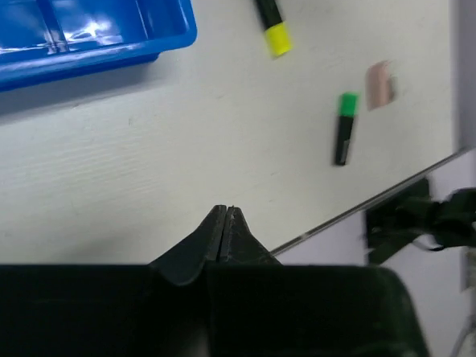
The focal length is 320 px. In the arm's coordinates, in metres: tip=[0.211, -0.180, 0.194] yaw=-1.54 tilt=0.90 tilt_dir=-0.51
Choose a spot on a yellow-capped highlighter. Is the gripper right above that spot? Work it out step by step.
Yellow-capped highlighter: at (277, 37)
Where the gripper would land: (129, 170)
Offset right in the picture ≈ 0.170 m
Offset up in the picture ≈ 0.144 m
Picture right, in the arm's axes = (cos(yaw), sin(yaw)) = (cos(-1.54), sin(-1.54)) = (0.031, -1.000)
Picture up, in the arm's axes = (-sin(yaw), cos(yaw)) = (1.000, 0.031)
Move = offset right × picture right + offset up × picture up = 0.170 × (0.031, -1.000) + 0.144 × (1.000, 0.031) = (0.149, -0.166) m
New position = tip + move = (0.211, -0.180) + (0.149, -0.166) = (0.360, -0.346) m
Length of the move = √(0.149² + (-0.166)²) = 0.223 m
Lined up (within 0.02 m)? 0.223 ≥ 0.02, so no
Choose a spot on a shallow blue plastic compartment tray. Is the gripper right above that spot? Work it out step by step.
Shallow blue plastic compartment tray: at (54, 30)
Where the gripper would land: (129, 170)
Offset right in the picture ≈ -0.056 m
Offset up in the picture ≈ 0.120 m
Picture right, in the arm's axes = (cos(yaw), sin(yaw)) = (cos(-1.54), sin(-1.54)) = (0.031, -1.000)
Picture up, in the arm's axes = (-sin(yaw), cos(yaw)) = (1.000, 0.031)
Move = offset right × picture right + offset up × picture up = -0.056 × (0.031, -1.000) + 0.120 × (1.000, 0.031) = (0.118, 0.060) m
New position = tip + move = (0.211, -0.180) + (0.118, 0.060) = (0.329, -0.120) m
Length of the move = √(0.118² + 0.060²) = 0.132 m
Lined up (within 0.02 m)? 0.132 ≥ 0.02, so no
